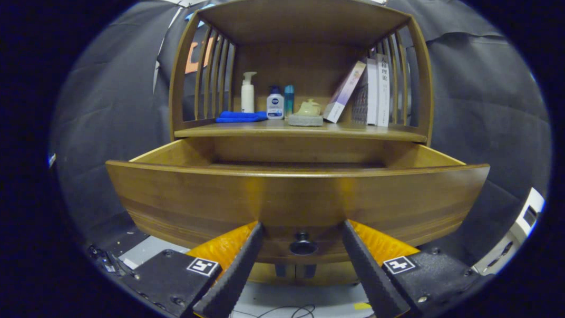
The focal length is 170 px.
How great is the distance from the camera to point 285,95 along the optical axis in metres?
0.56

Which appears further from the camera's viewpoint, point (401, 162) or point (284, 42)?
point (284, 42)

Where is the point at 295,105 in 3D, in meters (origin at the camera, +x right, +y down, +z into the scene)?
(0.044, -0.228, 0.599)

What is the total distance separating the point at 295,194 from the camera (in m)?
0.13

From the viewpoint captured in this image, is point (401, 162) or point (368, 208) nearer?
point (368, 208)

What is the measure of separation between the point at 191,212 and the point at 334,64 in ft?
2.19

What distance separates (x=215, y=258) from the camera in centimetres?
8.1

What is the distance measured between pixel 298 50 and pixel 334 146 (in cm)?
45.9

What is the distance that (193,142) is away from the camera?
13.60 inches

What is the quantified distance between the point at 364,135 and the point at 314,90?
1.264ft

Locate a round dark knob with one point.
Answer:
(302, 244)

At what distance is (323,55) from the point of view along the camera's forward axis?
0.51 metres

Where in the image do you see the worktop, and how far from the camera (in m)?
(301,131), 0.287 m

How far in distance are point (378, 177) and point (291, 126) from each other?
0.821 feet

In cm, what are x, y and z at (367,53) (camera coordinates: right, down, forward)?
(32.0, -48.2, 47.9)

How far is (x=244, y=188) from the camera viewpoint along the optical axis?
0.13 metres

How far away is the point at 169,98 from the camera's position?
11.23 inches

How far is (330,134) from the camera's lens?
28.2 cm

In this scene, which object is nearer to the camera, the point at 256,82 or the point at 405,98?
the point at 405,98
